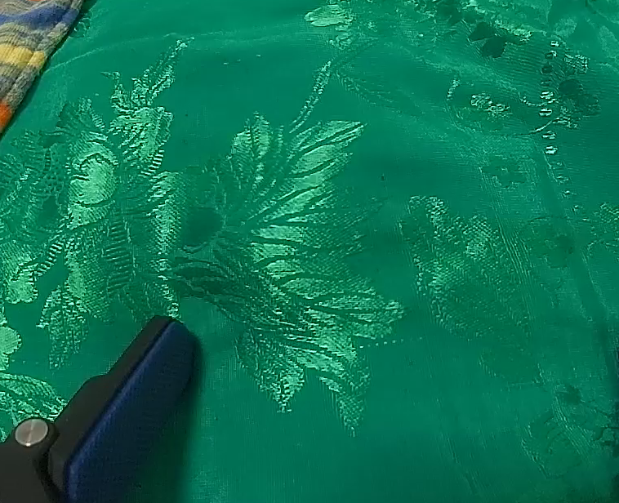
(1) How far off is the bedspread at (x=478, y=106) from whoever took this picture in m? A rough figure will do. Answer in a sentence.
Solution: The bedspread at (x=478, y=106) appears at a camera distance of 0.13 metres.
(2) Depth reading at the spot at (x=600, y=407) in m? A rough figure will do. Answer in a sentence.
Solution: Relative to the camera, the spot at (x=600, y=407) sits at a depth of 0.08 metres.
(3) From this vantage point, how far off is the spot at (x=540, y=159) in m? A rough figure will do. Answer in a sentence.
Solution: The distance from the camera to the spot at (x=540, y=159) is 0.12 metres.
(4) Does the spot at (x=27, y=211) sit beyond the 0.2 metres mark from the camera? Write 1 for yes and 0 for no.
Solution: 0
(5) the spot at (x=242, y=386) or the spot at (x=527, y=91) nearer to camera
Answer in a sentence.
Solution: Looking at the spot at (x=242, y=386) and the spot at (x=527, y=91), the camera sits closer to the spot at (x=242, y=386).
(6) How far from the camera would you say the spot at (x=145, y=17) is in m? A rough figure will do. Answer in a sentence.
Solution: The spot at (x=145, y=17) has a depth from the camera of 0.17 metres.
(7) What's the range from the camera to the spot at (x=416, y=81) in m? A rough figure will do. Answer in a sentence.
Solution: Seen from the camera, the spot at (x=416, y=81) lies at a depth of 0.13 metres.
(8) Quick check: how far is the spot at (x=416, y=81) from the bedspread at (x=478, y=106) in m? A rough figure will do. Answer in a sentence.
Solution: The estimated distance from the bedspread at (x=478, y=106) to the spot at (x=416, y=81) is 0.02 metres.
